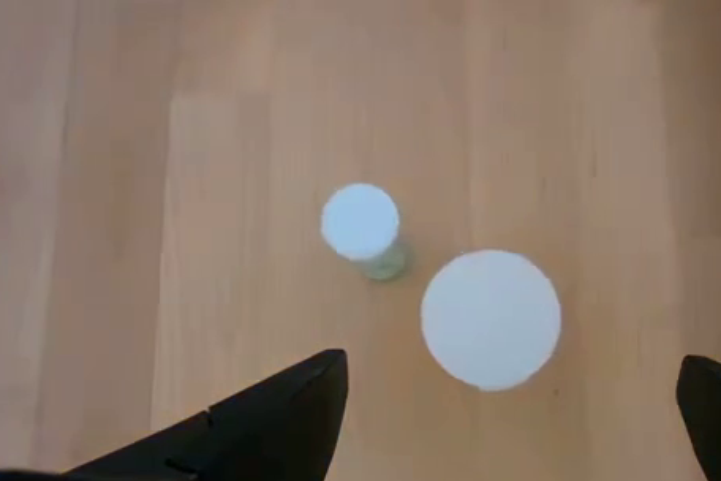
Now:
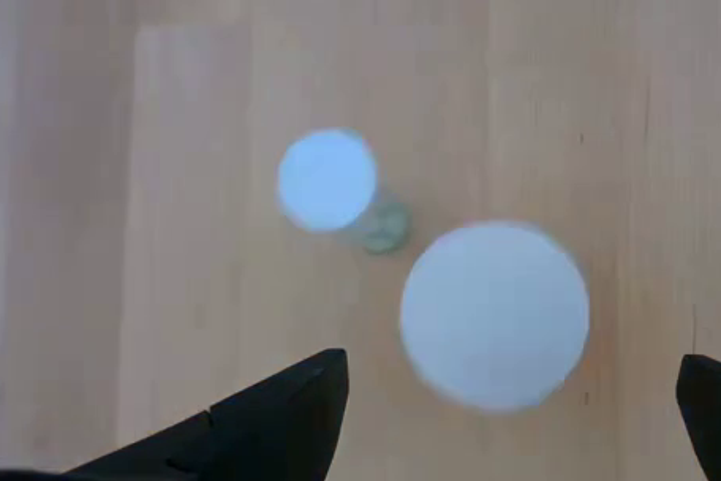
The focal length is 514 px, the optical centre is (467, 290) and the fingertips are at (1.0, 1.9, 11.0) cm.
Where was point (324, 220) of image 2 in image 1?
[360, 252]
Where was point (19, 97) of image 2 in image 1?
[66, 150]
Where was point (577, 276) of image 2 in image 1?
[552, 290]
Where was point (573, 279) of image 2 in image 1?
[549, 292]
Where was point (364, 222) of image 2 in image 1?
[389, 252]
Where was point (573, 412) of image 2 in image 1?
[546, 406]
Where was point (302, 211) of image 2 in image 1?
[342, 245]
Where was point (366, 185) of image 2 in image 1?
[392, 224]
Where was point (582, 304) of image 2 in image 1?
[555, 311]
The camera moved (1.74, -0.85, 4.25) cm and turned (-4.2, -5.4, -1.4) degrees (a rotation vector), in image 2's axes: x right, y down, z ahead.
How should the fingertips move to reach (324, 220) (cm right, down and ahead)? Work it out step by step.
Match in image 1: (360, 252)
Lens distortion: small
With the camera's turn undone = (360, 252) rotated by (4.2, 5.4, 1.4) degrees = (410, 213)
Disparity in x = 410 − 324 = 86 px
Pixels from centre = 410 − 467 = -57 px
Depth = (focal length × move right − pixels from centre × move ahead) ÷ disparity = (514 × 1.74 − (-57) × 4.25) ÷ 86 = (894.36 − (-242.25)) ÷ 86 = 1136.61 ÷ 86 = 13.2 cm
Right of the camera = (x − centre x) × depth ÷ focal length = (324 − 467) × 13.2 ÷ 514 = -3.7 cm
Down from the camera = (y − centre y) × depth ÷ focal length = (220 − 290) × 13.2 ÷ 514 = -1.8 cm
From the fingertips = (right, down, depth) − fingertips = (-3.7, -1.8, 13.2) − (1.0, 1.9, 11.0) = (-4.7, -3.7, 2.2) cm
Between the fingers? no
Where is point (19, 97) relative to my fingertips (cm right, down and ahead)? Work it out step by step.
Match in image 1: (66, 150)
Lens distortion: small
With the camera's turn undone = (66, 150) rotated by (4.2, 5.4, 1.4) degrees = (135, 110)
Disparity in x = 135 − 19 = 116 px
Pixels from centre = 135 − 467 = -332 px
Depth = (focal length × move right − pixels from centre × move ahead) ÷ disparity = (514 × 1.74 − (-332) × 4.25) ÷ 116 = (894.36 − (-1411)) ÷ 116 = 2305.36 ÷ 116 = 19.9 cm
Right of the camera ≈ -17.6 cm
Down from the camera ≈ -7.5 cm
From the fingertips = (right, down, depth) − fingertips = (-17.6, -7.5, 19.9) − (1.0, 1.9, 11.0) = (-18.6, -9.4, 8.9) cm
Between the fingers? no
